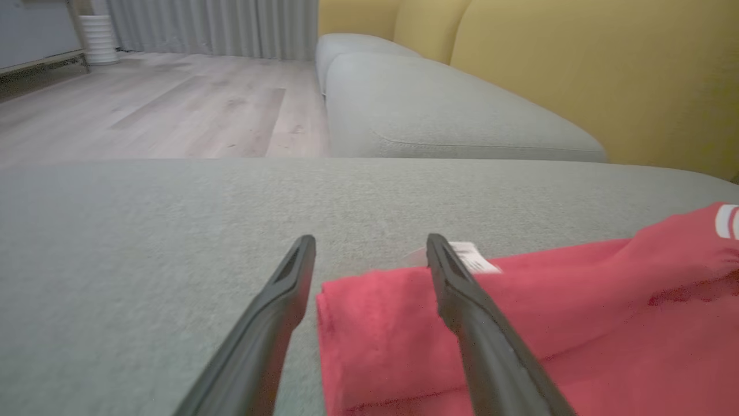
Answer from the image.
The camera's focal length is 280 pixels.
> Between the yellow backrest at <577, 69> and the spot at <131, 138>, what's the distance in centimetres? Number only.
159.1
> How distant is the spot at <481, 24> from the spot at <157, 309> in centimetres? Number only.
143.6
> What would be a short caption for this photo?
Gripper above red fabric on a sofa
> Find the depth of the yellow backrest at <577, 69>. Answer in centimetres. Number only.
71.8
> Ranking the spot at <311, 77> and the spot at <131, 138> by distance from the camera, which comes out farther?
spot at <311, 77>
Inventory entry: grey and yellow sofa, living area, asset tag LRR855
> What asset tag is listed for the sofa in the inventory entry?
LRR855
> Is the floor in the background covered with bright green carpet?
No, the floor has light wood-look planks.
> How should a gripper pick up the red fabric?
Pinch a raised fold of the cloth gently and lift it slowly so it doesn't snag.
